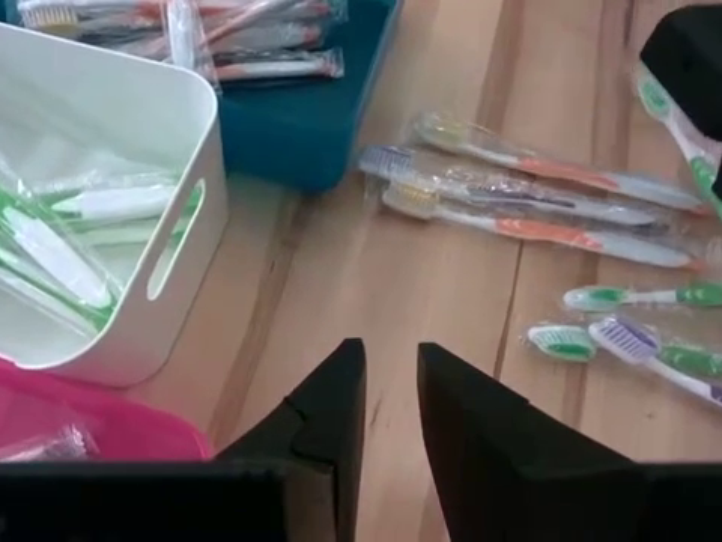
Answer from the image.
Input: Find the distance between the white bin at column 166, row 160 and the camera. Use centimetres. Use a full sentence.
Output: The white bin at column 166, row 160 is at a depth of 25.1 cm.
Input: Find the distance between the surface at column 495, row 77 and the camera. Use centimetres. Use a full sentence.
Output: The surface at column 495, row 77 is at a depth of 33.0 cm.
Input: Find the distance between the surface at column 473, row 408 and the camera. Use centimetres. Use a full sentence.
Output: The surface at column 473, row 408 is at a depth of 7.3 cm.
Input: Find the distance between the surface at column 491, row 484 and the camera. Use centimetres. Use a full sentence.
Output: The surface at column 491, row 484 is at a depth of 6.6 cm.
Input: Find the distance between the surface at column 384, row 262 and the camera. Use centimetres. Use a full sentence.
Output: The surface at column 384, row 262 is at a depth of 27.0 cm.
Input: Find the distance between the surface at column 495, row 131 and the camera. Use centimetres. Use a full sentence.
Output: The surface at column 495, row 131 is at a depth of 31.1 cm.
